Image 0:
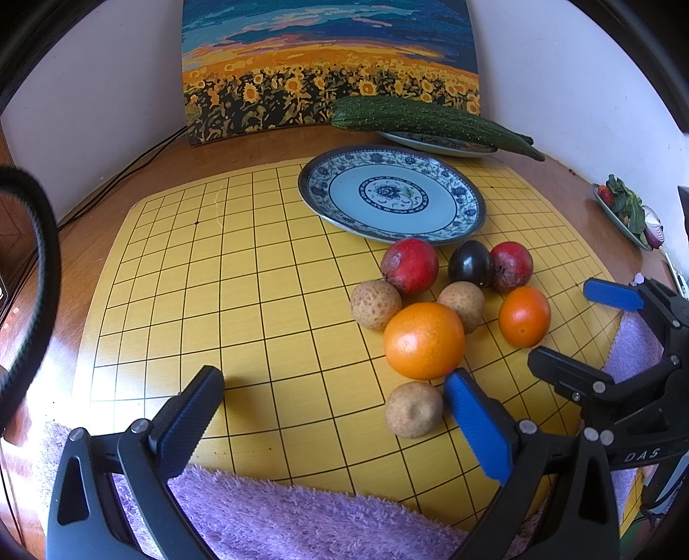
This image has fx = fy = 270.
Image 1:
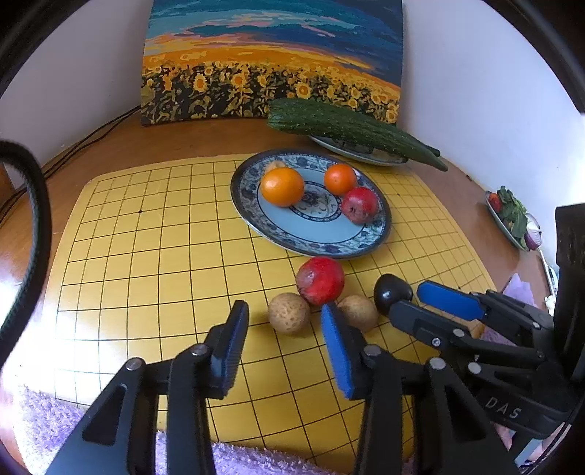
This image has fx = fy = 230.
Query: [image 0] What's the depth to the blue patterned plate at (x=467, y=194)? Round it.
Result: The range from the camera to the blue patterned plate at (x=467, y=194) is 0.19 metres.
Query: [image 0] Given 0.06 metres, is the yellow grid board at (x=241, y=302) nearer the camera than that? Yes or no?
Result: no
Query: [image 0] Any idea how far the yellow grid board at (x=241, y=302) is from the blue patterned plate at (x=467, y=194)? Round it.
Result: Taking depth into account, the yellow grid board at (x=241, y=302) and the blue patterned plate at (x=467, y=194) are 0.20 metres apart.
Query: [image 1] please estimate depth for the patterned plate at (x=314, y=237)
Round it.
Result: The patterned plate at (x=314, y=237) lies at roughly 0.18 metres from the camera.
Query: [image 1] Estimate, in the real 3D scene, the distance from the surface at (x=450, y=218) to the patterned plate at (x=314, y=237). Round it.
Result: The surface at (x=450, y=218) and the patterned plate at (x=314, y=237) sit about 0.23 metres from each other.
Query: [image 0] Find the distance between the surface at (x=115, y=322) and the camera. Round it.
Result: From the lens, the surface at (x=115, y=322) is about 0.13 metres away.
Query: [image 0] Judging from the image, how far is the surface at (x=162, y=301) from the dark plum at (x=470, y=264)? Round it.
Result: The distance separating the surface at (x=162, y=301) and the dark plum at (x=470, y=264) is roughly 0.18 metres.
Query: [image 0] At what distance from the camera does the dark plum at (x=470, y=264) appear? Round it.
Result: The photo places the dark plum at (x=470, y=264) at a depth of 0.13 metres.
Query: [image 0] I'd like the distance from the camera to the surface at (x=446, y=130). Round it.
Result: Measured from the camera, the surface at (x=446, y=130) is 0.24 metres away.
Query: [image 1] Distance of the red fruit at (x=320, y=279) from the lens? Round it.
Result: Measured from the camera, the red fruit at (x=320, y=279) is 0.13 metres away.
